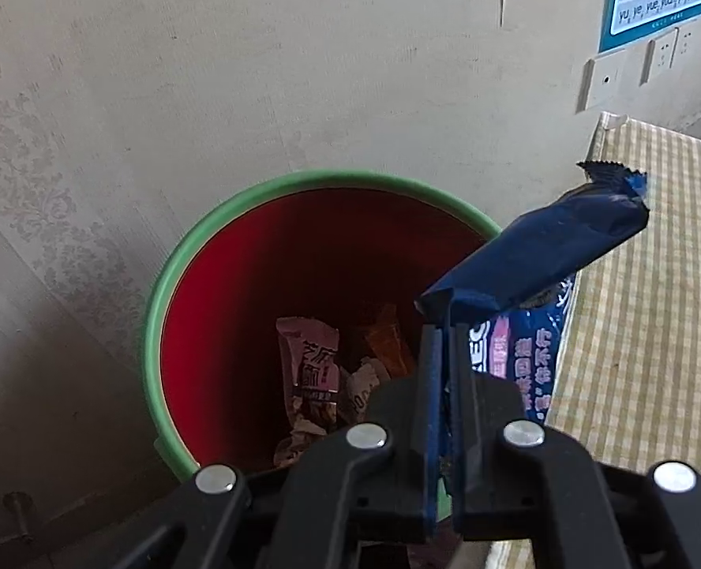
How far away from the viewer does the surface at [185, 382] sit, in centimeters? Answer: 31.5
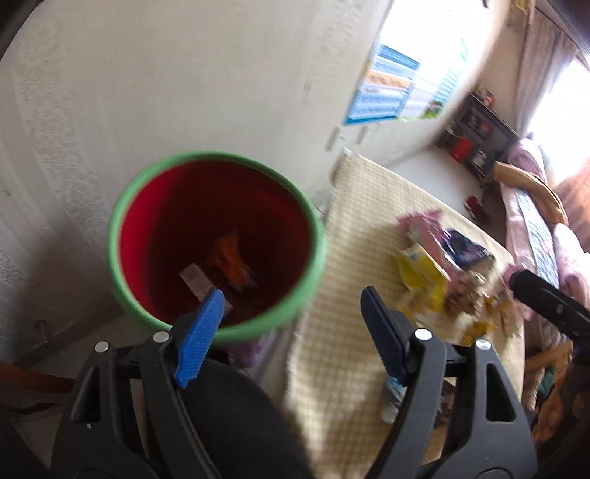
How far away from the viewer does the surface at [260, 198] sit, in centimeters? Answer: 33.3
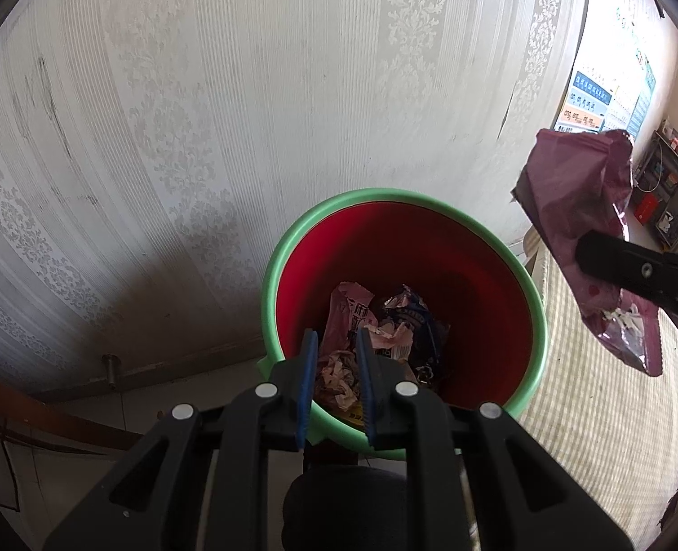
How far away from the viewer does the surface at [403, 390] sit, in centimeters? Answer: 7.7
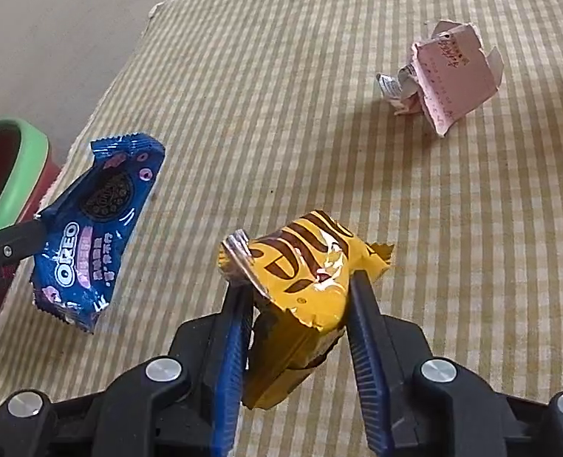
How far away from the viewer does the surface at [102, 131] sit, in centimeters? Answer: 36.4
